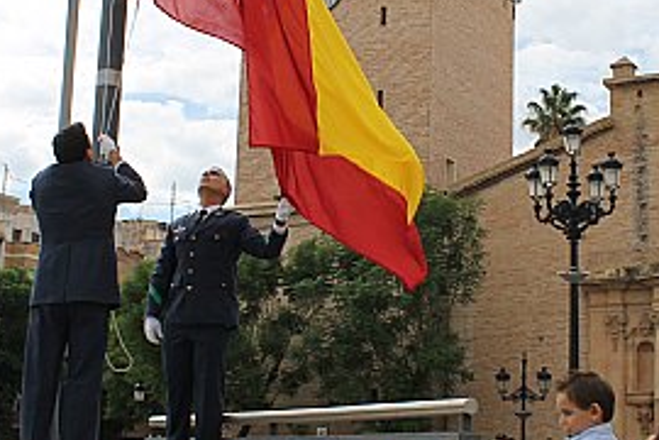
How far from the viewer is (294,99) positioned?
8908 mm

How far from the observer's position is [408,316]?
40.1 m

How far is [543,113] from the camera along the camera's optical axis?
53047 millimetres

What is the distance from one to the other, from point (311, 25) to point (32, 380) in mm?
2938

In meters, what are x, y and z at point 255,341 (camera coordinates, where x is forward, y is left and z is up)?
(41.22, 2.09, -3.39)

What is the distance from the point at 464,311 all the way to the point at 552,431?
4.52 metres

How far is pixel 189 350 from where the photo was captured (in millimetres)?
9012

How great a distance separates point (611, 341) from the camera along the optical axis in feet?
132

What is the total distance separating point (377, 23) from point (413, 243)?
36.1 meters

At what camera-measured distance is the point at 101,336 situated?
26.0ft

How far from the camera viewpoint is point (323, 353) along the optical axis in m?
39.9

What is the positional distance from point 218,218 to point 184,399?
3.74 ft

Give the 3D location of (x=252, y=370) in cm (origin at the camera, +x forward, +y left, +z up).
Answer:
(4106, 214, -420)

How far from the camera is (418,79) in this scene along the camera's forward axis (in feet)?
144

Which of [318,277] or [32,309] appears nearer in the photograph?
[32,309]

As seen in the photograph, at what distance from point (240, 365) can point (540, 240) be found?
30.4ft

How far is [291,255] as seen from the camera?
1664 inches

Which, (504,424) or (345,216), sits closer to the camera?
(345,216)

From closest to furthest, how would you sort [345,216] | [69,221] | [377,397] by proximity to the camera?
[69,221] → [345,216] → [377,397]

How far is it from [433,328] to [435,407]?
107ft

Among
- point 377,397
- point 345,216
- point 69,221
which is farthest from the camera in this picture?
point 377,397

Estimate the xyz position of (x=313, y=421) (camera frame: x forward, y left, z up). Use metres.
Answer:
(9.74, 0.10, -1.34)

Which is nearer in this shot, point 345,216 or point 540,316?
point 345,216
